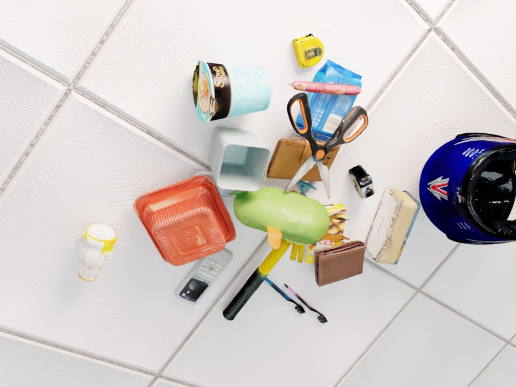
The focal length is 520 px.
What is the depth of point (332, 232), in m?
1.175
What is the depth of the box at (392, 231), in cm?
121.6
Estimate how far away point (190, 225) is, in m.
0.981
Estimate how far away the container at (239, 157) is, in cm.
98.1
